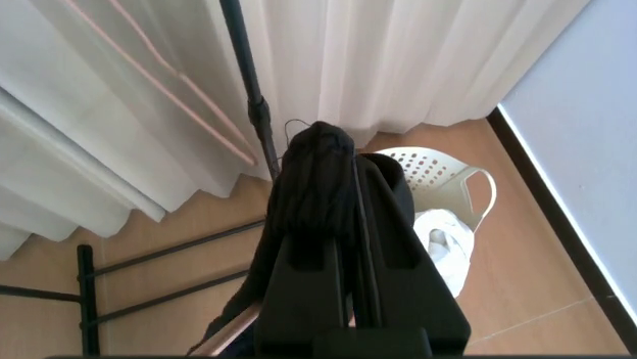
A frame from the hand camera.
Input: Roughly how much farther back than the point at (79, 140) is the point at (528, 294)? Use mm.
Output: 450 mm
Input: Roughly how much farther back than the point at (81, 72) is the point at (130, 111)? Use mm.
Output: 148 mm
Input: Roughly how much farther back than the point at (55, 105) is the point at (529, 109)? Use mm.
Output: 601 mm
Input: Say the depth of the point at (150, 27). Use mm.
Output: 627 mm
